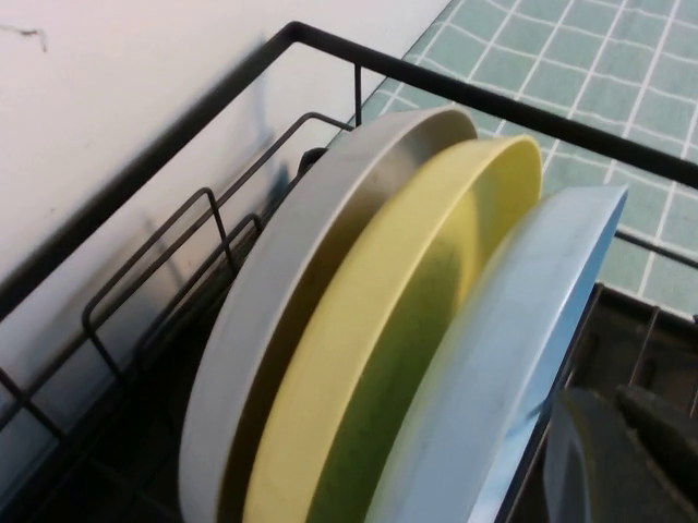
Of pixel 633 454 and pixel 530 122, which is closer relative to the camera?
pixel 633 454

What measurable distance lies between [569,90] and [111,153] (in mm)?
405

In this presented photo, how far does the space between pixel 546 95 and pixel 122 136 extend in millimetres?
381

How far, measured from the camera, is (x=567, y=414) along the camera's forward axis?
0.104 metres

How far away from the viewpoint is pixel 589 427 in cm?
9.7

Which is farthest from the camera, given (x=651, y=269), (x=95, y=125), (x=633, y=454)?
(x=651, y=269)

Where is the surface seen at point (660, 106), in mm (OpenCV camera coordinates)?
(250, -131, 543)

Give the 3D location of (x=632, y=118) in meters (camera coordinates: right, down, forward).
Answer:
(0.223, -0.120, 0.533)

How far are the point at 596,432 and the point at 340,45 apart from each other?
30.0cm

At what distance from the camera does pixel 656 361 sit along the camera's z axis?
37.5 cm

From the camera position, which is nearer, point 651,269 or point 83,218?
point 83,218

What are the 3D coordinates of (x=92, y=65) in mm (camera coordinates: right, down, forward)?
(-97, -76, 250)

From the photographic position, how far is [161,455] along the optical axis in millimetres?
344

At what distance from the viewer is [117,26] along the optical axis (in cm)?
25.3

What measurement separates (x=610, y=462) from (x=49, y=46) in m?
0.222

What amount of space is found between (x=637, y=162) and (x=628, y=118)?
0.247 meters

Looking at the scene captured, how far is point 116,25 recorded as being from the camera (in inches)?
9.93

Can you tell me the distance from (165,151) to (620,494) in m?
0.270

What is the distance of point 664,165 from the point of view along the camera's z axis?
0.307 meters

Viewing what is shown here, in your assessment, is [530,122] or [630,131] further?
[630,131]

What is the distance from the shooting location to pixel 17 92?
225mm

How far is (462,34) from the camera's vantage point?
1.983 ft

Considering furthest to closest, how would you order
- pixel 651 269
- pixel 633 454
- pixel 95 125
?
1. pixel 651 269
2. pixel 95 125
3. pixel 633 454
